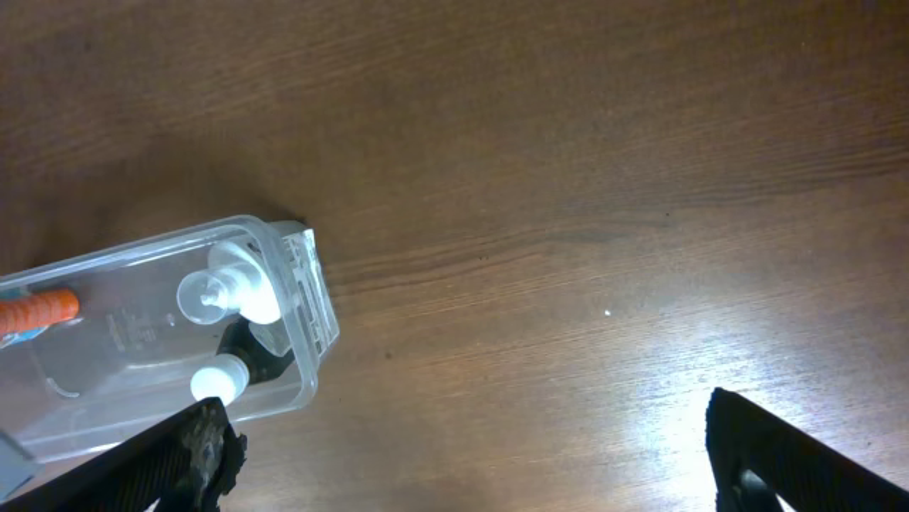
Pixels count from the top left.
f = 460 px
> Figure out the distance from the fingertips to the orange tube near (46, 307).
I'd put it at 0.443 m.
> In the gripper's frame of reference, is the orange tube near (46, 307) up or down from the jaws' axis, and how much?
Shift 0.128 m down.
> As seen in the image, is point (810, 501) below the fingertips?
Yes.
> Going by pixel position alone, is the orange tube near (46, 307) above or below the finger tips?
The orange tube near (46, 307) appears above the finger tips in the picture.
